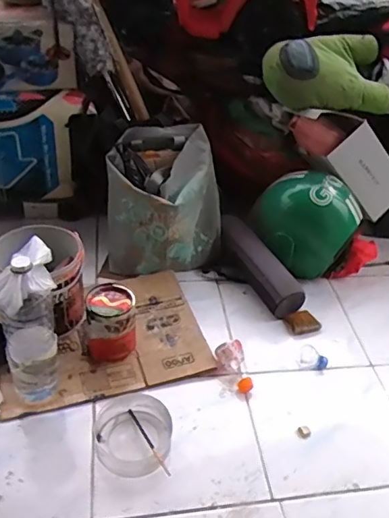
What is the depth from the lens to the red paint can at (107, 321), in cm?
103.7
